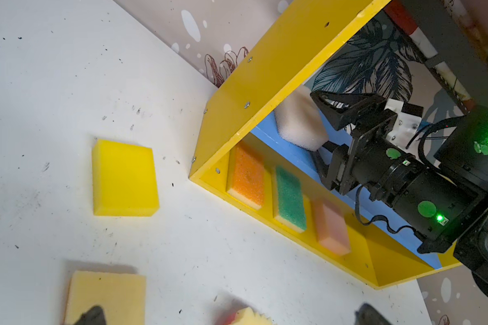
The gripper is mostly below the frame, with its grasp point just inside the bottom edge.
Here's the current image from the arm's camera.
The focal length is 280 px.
to reach the orange sponge @ [248, 177] do the jaws go right? (Y/N)
=> Y
How far does the cream sponge @ [300, 124] sit from the gripper fingertips, in mm? A rough figure will do.
=> 316 mm
From the tips of the fingers, how far forward along the approach axis is the orange sponge @ [248, 177], in mm? A rough figure will do.
=> 353 mm
